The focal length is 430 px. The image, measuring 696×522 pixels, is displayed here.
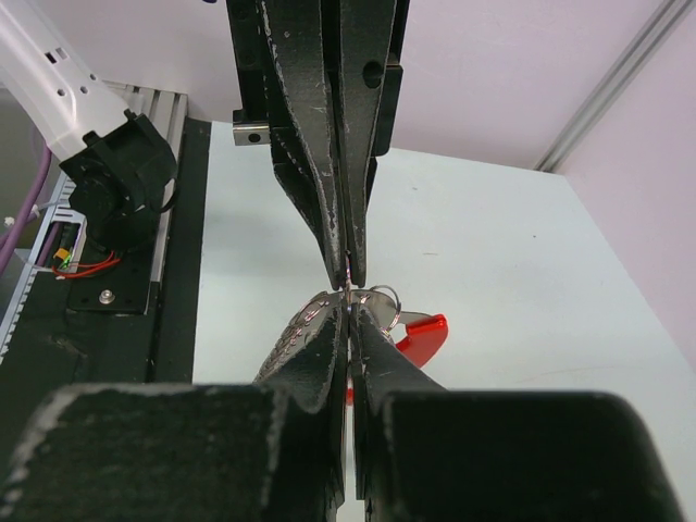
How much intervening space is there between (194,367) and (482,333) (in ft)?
1.178

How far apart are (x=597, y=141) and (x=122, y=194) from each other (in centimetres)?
82.9

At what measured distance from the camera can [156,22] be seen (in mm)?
598

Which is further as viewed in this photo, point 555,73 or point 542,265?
point 555,73

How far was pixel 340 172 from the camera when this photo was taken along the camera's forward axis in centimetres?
17.1

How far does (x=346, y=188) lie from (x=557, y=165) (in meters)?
0.877

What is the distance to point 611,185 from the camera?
2.564ft

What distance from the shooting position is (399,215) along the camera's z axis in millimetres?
659

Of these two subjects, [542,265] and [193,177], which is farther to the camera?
[542,265]

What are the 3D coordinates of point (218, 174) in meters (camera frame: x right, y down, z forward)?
(-0.192, -0.127, 0.605)

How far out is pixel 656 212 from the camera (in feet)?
2.297

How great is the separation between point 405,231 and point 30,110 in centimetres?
45.9

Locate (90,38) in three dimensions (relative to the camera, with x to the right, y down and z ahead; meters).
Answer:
(-0.376, -0.322, 0.602)

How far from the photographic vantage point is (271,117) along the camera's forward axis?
0.616ft

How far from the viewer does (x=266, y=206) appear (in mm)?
591

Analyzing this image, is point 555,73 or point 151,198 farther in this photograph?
point 555,73

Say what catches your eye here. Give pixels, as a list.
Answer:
- small split ring (383, 295)

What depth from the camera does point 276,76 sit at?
0.551ft
